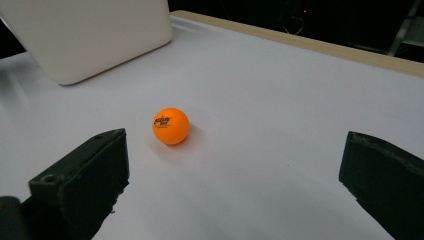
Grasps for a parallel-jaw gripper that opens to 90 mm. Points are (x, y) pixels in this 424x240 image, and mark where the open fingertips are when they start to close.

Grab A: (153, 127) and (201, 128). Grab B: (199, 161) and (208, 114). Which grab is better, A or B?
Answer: A

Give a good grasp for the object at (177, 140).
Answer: [[147, 144], [200, 128]]

